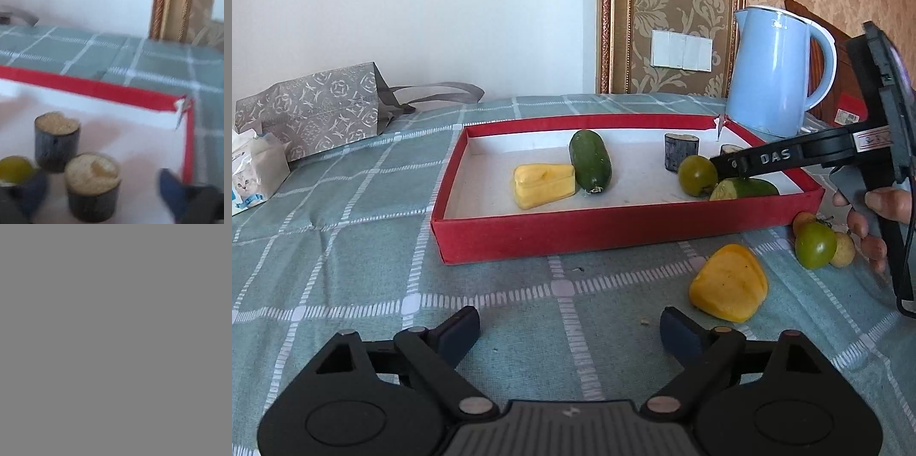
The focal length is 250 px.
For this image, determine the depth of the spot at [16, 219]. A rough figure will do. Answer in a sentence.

From the lens, the spot at [16, 219] is about 0.07 metres away.

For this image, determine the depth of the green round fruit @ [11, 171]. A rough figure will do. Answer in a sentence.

From the lens, the green round fruit @ [11, 171] is about 0.15 metres away.

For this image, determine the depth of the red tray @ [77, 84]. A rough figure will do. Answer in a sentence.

From the lens, the red tray @ [77, 84] is about 0.25 metres away.

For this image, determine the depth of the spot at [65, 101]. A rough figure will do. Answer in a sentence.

From the lens, the spot at [65, 101] is about 0.26 metres away.

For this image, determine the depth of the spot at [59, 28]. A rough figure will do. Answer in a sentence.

From the lens, the spot at [59, 28] is about 0.51 metres away.

